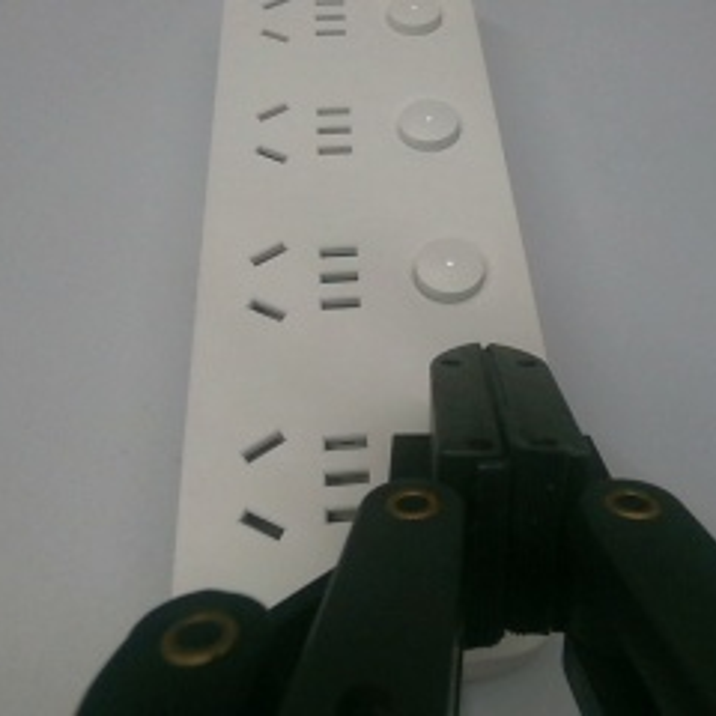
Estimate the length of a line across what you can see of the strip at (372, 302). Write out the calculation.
True size ≈ 6.7 cm
Opposite edges: (197, 287), (536, 317)
Apparent size = √((536 − 197)² + (317 − 287)²) = 340 px
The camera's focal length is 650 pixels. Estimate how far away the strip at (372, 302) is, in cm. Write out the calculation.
Distance = focal length × true size / apparent size = 650 × 6.7 / 340 = 12.8 cm
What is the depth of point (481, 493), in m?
0.072
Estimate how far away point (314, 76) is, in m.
0.158
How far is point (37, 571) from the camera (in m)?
0.130
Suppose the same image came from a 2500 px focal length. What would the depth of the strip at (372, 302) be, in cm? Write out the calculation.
Distance = focal length × true size / apparent size = 2500 × 6.7 / 340 = 49.3 cm
